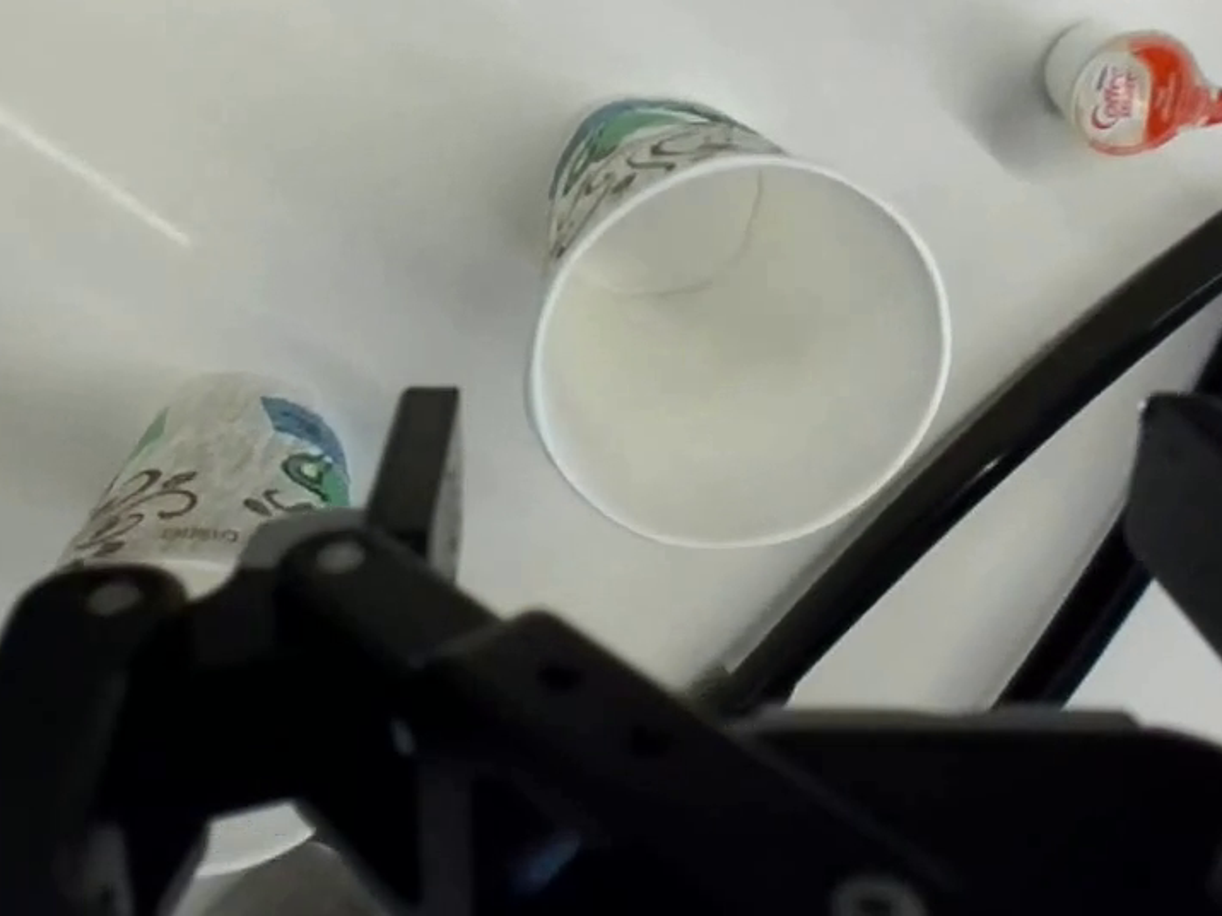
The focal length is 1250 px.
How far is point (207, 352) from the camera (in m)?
0.367
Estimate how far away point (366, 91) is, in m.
0.342
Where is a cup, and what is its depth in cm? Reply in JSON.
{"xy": [742, 332], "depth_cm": 34.4}
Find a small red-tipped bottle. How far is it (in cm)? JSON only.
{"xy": [1137, 98], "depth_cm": 33.2}
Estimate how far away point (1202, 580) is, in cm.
14.3
